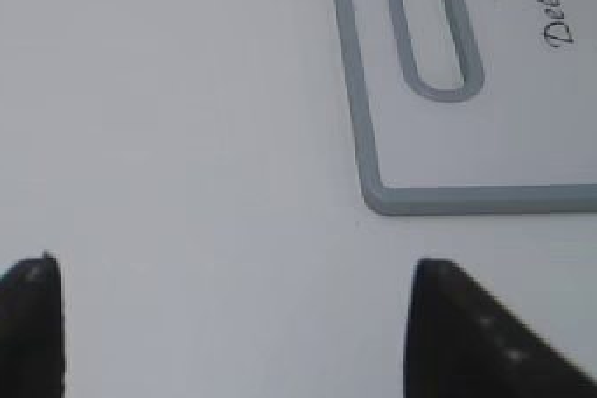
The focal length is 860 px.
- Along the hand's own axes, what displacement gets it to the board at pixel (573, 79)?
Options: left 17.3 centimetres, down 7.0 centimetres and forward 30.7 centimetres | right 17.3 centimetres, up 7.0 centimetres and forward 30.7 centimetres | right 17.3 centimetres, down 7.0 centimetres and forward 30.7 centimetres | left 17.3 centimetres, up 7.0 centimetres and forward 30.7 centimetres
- right 17.3 centimetres, down 7.0 centimetres and forward 30.7 centimetres
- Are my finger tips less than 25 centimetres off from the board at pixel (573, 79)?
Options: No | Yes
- No
